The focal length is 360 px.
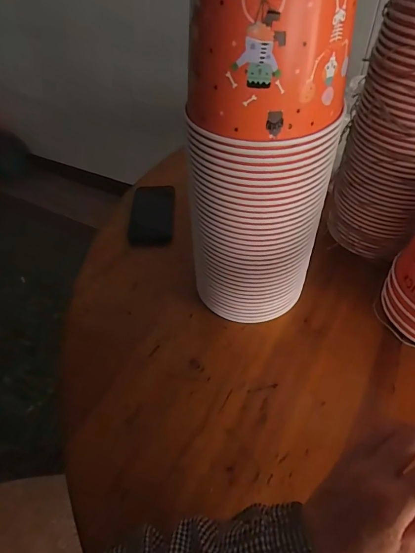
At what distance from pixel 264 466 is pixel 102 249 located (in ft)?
1.283

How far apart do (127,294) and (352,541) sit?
0.392 metres

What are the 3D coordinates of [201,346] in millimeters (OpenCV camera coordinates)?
(-8, 94, 491)

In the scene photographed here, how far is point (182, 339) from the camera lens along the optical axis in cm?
50.0

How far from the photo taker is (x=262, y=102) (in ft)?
0.969

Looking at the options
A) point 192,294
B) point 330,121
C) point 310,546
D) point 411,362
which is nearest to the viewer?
point 310,546

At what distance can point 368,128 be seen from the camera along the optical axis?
1.587 feet

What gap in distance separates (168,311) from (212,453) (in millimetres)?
201

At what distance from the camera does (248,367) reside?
46.6 cm

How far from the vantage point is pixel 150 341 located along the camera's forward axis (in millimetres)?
495

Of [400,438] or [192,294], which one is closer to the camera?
[400,438]

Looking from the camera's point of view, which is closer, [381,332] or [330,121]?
[330,121]

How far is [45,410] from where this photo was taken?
1.213m

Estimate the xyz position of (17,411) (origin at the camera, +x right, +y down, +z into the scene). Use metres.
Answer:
(-0.610, 0.431, 1.167)

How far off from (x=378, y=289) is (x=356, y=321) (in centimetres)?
7.0

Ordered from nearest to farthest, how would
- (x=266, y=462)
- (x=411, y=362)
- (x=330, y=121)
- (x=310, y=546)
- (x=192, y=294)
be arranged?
(x=310, y=546), (x=330, y=121), (x=266, y=462), (x=411, y=362), (x=192, y=294)

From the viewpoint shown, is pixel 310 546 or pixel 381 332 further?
pixel 381 332

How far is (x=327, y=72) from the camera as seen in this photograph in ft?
0.966

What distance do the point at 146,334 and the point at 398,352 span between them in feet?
1.099

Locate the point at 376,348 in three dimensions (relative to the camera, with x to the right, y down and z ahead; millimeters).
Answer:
(224, 96, 483)

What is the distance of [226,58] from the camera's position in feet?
0.933

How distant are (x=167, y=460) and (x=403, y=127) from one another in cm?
47.7

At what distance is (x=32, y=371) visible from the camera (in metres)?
1.206
